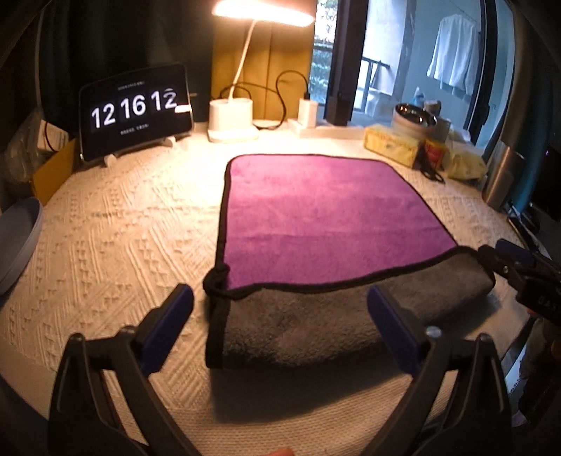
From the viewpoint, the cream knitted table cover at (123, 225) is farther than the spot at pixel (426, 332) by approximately 14 cm.
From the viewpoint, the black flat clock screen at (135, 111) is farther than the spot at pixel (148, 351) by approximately 25 cm.
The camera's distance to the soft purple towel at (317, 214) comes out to 24 cm.
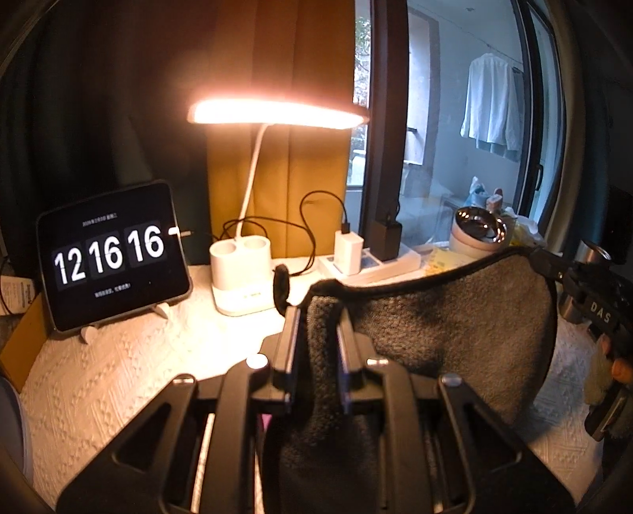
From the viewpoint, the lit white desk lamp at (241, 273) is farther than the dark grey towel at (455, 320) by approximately 19 cm.
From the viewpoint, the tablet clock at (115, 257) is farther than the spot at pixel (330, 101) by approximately 9 cm.
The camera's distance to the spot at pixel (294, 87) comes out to 28 cm.
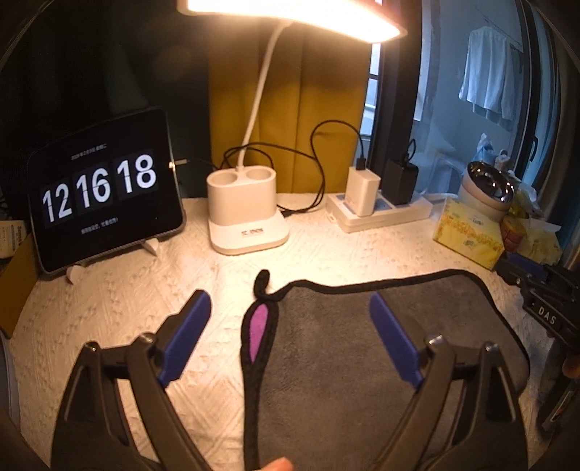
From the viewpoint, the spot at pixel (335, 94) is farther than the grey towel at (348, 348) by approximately 9 cm.
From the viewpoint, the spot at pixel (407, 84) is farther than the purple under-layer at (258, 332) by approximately 16 cm.
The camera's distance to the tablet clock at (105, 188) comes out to 21 cm.
